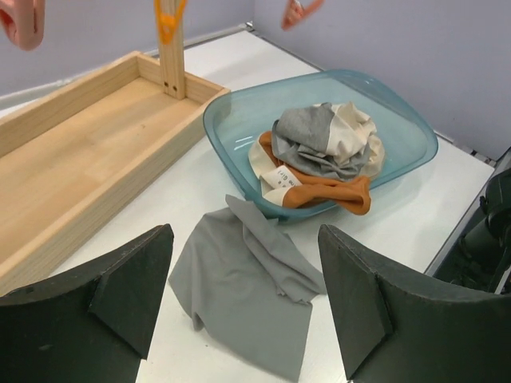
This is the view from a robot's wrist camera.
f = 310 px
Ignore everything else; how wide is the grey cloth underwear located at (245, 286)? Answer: 7.3 inches.
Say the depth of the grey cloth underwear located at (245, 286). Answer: 15.5 inches.
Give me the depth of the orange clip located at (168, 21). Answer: 19.9 inches.
